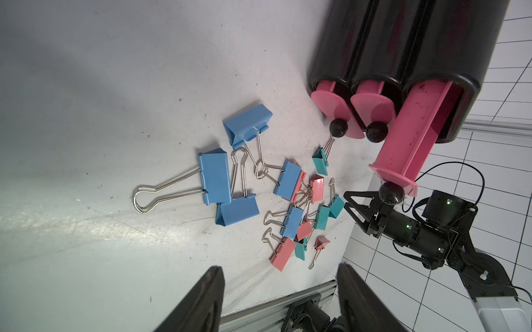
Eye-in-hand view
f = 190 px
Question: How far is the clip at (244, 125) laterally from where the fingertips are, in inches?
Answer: left 1.2

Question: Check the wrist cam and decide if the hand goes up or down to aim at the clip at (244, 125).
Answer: up

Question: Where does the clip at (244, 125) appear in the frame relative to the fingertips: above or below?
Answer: above

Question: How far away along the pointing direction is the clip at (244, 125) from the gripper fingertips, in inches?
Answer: 4.9

